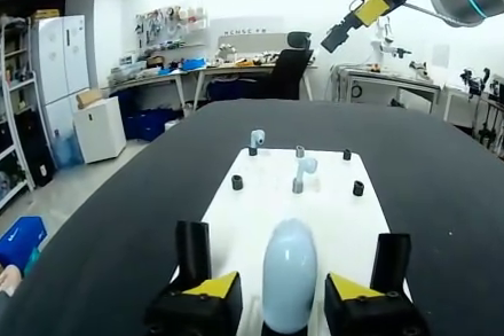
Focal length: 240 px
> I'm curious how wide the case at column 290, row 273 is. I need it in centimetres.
2.3
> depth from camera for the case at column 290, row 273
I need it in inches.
3.7
